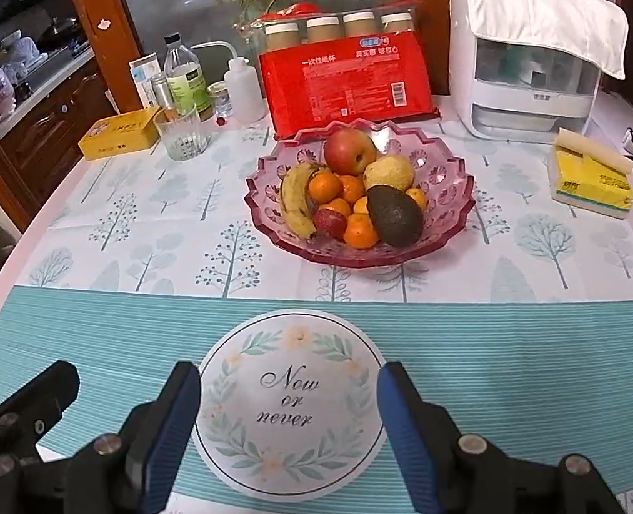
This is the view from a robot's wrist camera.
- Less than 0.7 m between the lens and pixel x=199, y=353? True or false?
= True.
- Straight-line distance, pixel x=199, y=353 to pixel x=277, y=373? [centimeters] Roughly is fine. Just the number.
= 9
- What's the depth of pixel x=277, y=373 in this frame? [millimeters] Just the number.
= 375
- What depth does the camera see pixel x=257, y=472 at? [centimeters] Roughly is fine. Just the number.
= 31
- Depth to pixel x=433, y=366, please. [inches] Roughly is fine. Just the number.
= 14
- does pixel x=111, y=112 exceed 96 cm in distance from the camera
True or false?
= True.
